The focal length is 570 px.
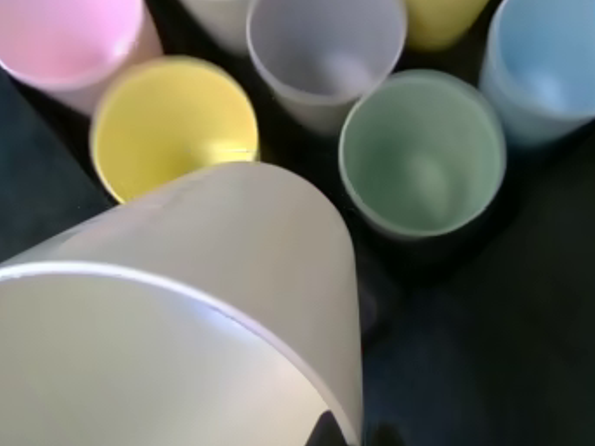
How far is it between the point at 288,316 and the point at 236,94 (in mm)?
202

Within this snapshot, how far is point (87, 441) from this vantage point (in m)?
0.12

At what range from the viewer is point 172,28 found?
14.32 inches

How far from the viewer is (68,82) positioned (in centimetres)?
28.3

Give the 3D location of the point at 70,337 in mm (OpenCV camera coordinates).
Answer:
(-45, 23, 119)

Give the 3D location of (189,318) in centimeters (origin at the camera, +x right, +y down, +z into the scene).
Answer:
(-2.6, 2.4, 14.2)

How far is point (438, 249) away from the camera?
32.8 centimetres

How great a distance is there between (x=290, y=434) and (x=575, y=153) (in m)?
0.28

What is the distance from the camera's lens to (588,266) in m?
0.32

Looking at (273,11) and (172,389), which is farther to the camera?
(273,11)

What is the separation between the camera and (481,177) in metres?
0.26

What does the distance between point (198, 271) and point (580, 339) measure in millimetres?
298

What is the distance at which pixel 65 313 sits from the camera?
0.12 meters

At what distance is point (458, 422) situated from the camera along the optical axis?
309mm

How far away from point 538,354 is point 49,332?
27.6 centimetres

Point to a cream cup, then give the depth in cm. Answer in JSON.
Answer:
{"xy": [150, 384], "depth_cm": 13.0}

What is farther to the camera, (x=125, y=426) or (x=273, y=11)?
(x=273, y=11)

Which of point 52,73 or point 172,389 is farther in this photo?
point 52,73
